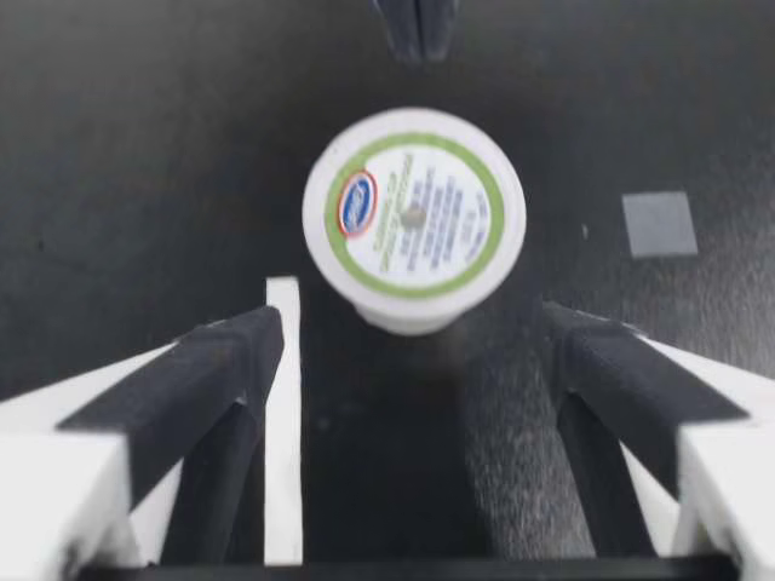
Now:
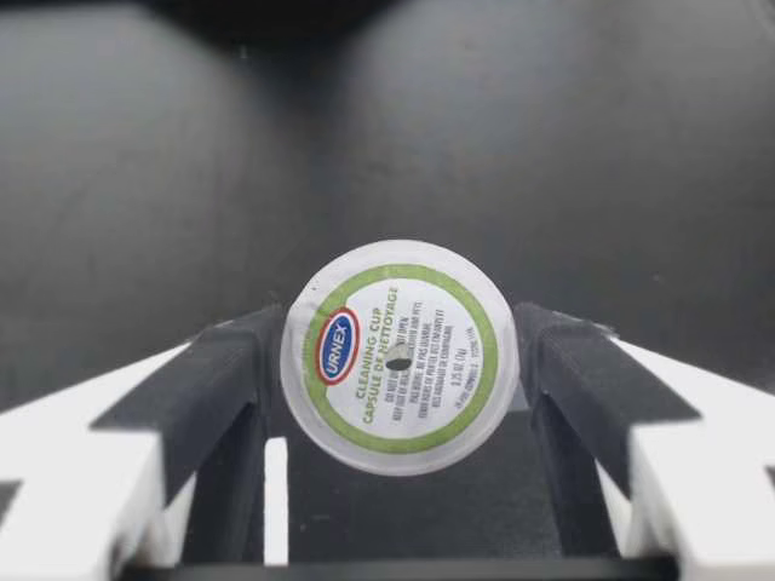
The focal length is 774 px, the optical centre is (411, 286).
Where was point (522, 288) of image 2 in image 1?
[675, 60]
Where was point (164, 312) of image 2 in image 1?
[106, 72]
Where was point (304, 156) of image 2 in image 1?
out of view
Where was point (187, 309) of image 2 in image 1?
[143, 67]
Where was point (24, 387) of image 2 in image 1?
out of view
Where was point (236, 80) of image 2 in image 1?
out of view
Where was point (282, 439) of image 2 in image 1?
[293, 285]
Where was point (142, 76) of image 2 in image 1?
out of view
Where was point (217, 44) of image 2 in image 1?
out of view
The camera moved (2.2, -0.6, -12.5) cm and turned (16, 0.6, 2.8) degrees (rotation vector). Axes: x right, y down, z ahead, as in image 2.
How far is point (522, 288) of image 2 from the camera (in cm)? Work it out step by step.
Match in image 1: (675, 60)
Lens distortion: small
Corrected for the turn = (675, 60) rotated by (-16, -0.6, -2.8) degrees = (649, 271)
Parallax in x = 649 - 522 = 127 px
Pixels from centre = 649 - 411 = 238 px
Depth = (focal length × move right - pixels from centre × move ahead) / parallax = (774 × 2.2 - 238 × (-12.5)) / 127 = (1702.8 - (-2975)) / 127 = 4677.8 / 127 = 36.8 cm
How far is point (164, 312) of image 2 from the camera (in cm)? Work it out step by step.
Match in image 1: (106, 72)
Lens distortion: small
Corrected for the turn = (106, 72) rotated by (-16, -0.6, -2.8) degrees = (102, 308)
Parallax in x = 102 - 164 = -62 px
Pixels from centre = 102 - 411 = -309 px
Depth = (focal length × move right - pixels from centre × move ahead) / parallax = (774 × 2.2 - (-309) × (-12.5)) / (-62) = (1702.8 - 3862.5) / (-62) = -2159.7 / (-62) = 34.8 cm
